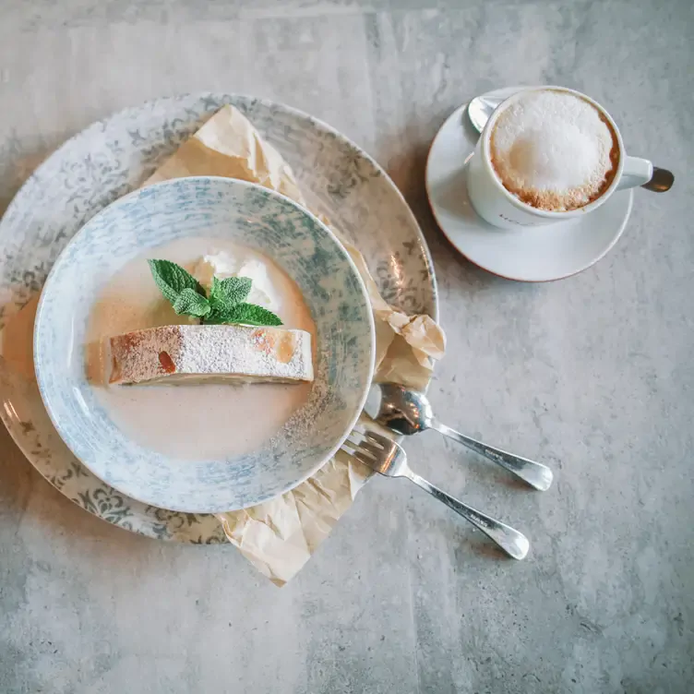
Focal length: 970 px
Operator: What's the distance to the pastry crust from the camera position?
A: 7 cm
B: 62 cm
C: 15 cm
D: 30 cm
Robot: B: 62 cm
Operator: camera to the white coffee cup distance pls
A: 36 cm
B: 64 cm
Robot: B: 64 cm
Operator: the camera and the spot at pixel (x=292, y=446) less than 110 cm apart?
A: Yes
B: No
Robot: A: Yes
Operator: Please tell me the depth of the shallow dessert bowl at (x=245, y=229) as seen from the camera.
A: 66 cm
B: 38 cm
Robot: A: 66 cm
